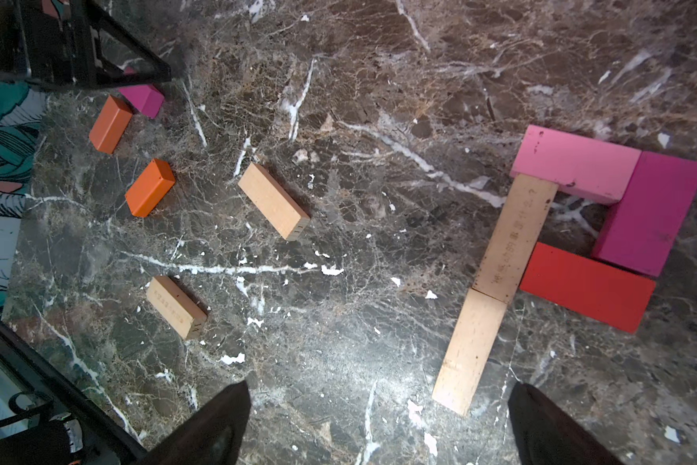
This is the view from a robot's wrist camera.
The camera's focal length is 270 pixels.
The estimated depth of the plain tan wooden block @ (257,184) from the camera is 9.5 in.
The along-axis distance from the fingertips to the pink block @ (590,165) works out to 3.8 in.
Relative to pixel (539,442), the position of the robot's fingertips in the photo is higher.
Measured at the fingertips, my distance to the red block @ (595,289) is 5.5 in.
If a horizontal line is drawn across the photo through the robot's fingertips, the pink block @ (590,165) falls above it.
